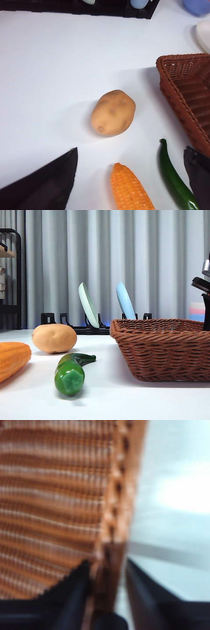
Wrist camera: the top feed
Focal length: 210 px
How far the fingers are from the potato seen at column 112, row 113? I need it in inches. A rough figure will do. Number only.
8
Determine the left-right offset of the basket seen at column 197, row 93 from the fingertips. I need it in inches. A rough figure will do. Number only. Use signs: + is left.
-6
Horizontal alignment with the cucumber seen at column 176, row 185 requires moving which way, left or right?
right
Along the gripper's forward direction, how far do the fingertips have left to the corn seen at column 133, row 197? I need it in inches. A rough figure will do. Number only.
4
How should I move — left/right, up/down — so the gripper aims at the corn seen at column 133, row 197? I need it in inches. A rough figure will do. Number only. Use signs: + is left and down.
(0, 5)
